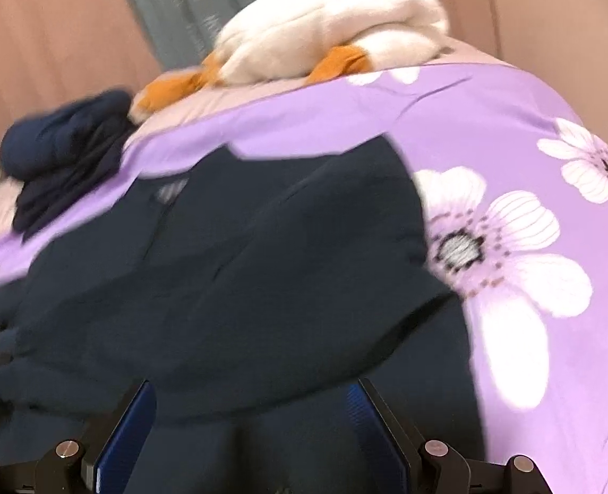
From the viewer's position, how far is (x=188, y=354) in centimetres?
18.6

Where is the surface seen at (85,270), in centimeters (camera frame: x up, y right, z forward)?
(-2.0, -25.3, 32.0)

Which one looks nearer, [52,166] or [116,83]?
[52,166]

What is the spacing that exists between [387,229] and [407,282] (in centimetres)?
4.7

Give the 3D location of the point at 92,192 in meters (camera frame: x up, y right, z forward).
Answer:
(0.113, -0.372, 0.496)

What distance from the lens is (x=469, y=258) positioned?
0.23 meters

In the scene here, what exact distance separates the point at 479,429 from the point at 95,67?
4.805 ft

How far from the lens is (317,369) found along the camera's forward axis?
17.0cm

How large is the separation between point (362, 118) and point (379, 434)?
456 mm

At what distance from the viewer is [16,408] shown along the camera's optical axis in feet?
0.60

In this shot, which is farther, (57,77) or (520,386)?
(57,77)

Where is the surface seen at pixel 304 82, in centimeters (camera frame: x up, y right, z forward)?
(29.6, 0.9, 53.8)

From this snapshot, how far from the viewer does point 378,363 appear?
0.575 feet

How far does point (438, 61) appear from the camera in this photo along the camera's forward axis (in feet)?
1.62

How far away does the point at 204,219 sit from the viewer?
0.34 meters

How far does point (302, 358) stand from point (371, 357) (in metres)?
0.04

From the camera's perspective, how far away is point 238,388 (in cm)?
17.0

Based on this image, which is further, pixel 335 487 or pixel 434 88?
pixel 434 88

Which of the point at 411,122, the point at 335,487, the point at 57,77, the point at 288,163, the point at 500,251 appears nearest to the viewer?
the point at 335,487

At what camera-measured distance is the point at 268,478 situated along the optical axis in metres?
0.13

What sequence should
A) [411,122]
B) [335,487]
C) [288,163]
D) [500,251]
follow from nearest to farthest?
[335,487] < [500,251] < [288,163] < [411,122]

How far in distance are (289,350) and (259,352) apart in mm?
18
